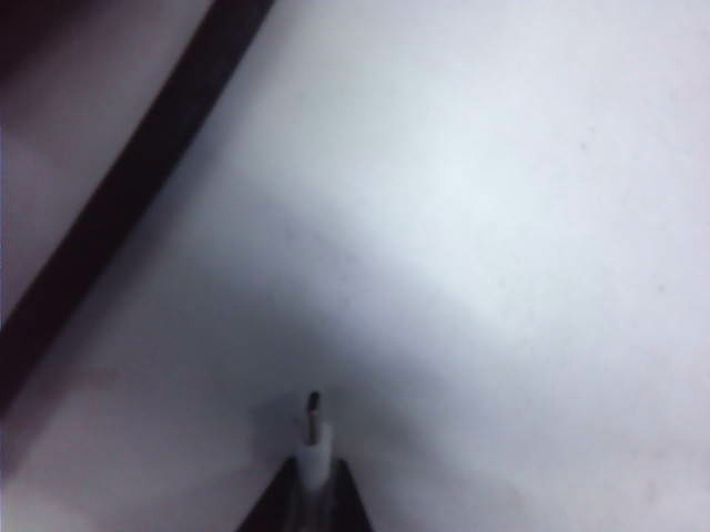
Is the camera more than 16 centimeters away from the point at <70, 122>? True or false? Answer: false
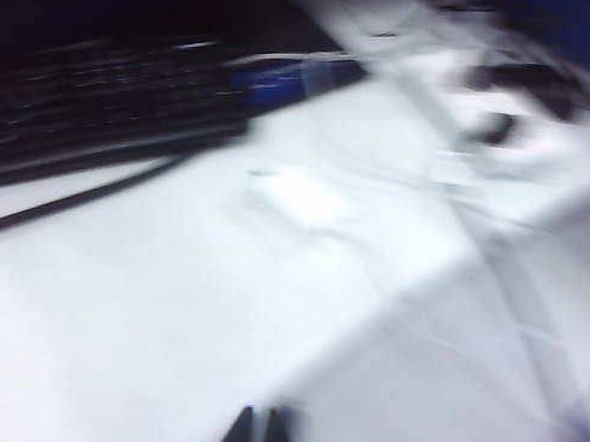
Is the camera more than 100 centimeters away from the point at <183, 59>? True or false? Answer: false
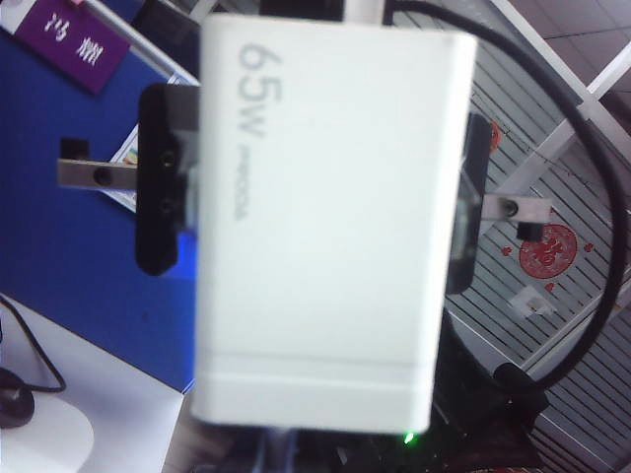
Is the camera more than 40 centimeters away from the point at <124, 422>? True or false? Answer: true
